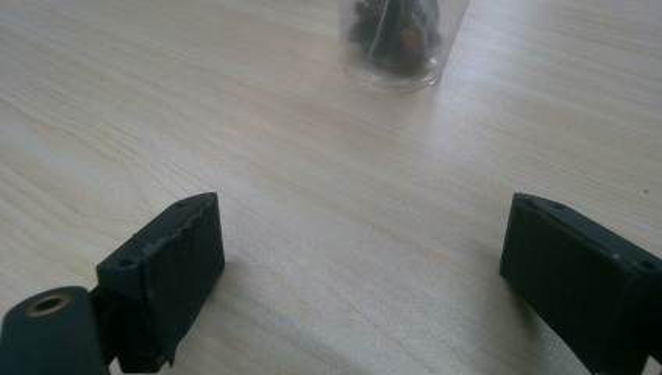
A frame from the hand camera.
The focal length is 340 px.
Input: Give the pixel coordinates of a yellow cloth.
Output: not in this picture
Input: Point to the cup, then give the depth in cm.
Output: (x=400, y=42), 14.0cm
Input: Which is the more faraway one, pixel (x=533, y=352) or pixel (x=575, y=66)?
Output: pixel (x=575, y=66)
